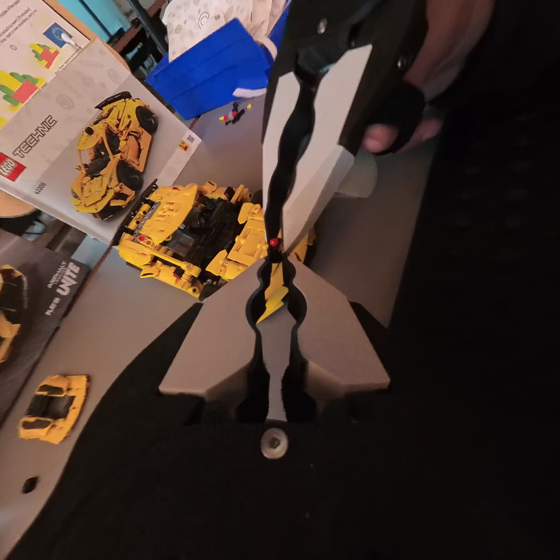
Range to point <334, 183> in cm? Just the number. -> 12.5
Find out if the instruction booklet at <99, 145> is farther than 60 cm from the camera
(Y/N) -> N.
What's the range from the camera to point <521, 38> in cm? Just the number. -> 14.7
What depth would a depth sensor at the camera report for the blue bin at <212, 70> in cm? Just the number. -> 43.6
Let me know the depth of point <320, 77>. Answer in cm. Just the number. -> 14.3
